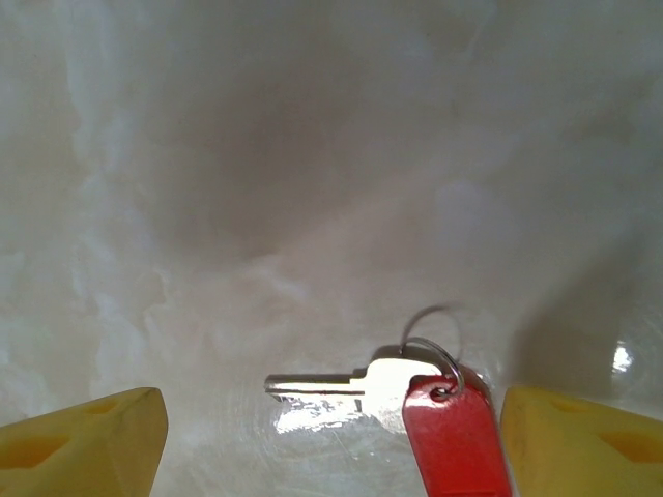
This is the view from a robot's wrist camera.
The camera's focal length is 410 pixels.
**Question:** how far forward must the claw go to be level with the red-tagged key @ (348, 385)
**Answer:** Looks like 1.8 cm.

